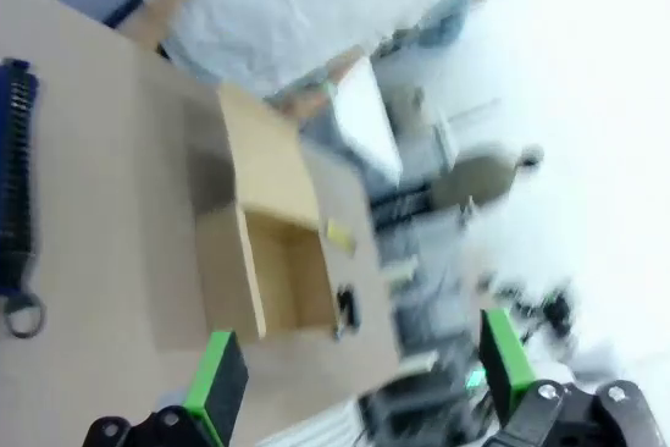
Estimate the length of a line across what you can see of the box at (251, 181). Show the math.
Actual span: about 40.9 cm
Edges: (238, 90), (275, 334)
Span in pixels = sqrt((275 - 238)^2 + (334 - 90)^2) = 247 px
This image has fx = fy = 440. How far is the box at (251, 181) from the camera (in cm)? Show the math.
Distance = focal length * actual span / span in pixels = 440 * 40.9 / 247 = 72.9 cm
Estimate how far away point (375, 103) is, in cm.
175.2
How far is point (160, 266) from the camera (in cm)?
53.0
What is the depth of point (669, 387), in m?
3.123
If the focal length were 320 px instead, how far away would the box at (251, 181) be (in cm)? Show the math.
Distance = focal length * actual span / span in pixels = 320 * 40.9 / 247 = 53.0 cm
